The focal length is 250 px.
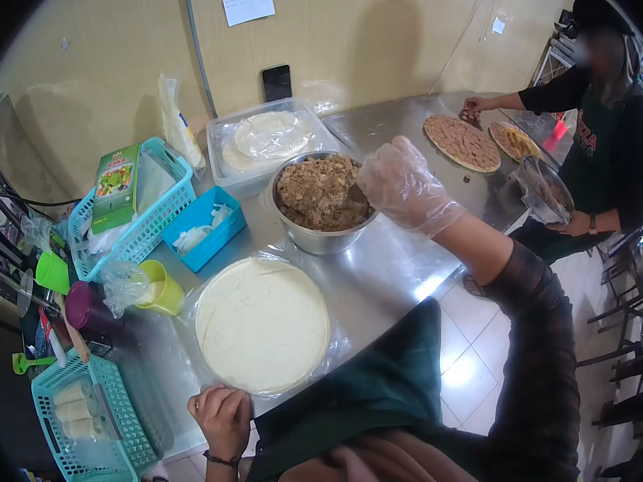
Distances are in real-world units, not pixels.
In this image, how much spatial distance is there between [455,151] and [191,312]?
0.761 metres

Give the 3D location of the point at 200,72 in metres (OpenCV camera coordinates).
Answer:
(-0.282, -0.393, 0.420)

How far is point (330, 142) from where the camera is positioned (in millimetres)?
491

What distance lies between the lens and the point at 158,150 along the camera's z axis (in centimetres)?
43.5

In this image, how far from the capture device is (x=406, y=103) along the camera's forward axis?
828mm

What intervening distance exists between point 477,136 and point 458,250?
2.247 ft

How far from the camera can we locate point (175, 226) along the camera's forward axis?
414mm

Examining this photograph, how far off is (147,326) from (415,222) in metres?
0.456

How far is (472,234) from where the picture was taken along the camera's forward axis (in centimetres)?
22.2

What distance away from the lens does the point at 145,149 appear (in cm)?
43.7

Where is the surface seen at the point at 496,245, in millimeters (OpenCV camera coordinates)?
(185, 3, 214)

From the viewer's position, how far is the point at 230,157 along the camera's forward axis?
0.499m

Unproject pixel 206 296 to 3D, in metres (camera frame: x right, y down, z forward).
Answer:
(-0.190, 0.090, 0.370)

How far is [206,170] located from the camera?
527 millimetres

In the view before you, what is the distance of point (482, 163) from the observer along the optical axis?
1.963 ft
